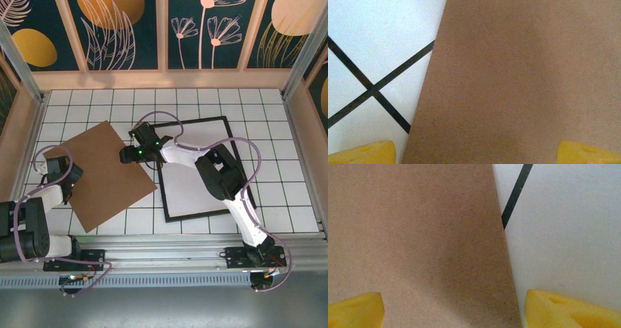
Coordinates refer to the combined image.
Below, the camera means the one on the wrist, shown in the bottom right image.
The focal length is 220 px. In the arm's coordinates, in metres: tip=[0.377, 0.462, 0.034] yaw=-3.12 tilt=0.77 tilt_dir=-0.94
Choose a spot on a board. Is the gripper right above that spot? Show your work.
Board: at (381, 196)
Where the gripper would land: (467, 296)
Offset right in the picture ≈ -0.055 m
Offset up in the picture ≈ 0.056 m
Picture right, in the arm's axes = (cos(yaw), sin(yaw)) = (cos(-3.12), sin(-3.12)) = (-1.000, -0.022)
Picture up, in the arm's axes = (-sin(yaw), cos(yaw)) = (0.022, -1.000)
Move = offset right × picture right + offset up × picture up = -0.055 × (-1.000, -0.022) + 0.056 × (0.022, -1.000) = (0.056, -0.055) m
Target = tip + move = (0.377, 0.462) + (0.056, -0.055) = (0.433, 0.407) m
Distance to move = √(0.056² + (-0.055)²) = 0.078 m
Lined up (within 0.02 m)? 0.078 ≥ 0.02, so no
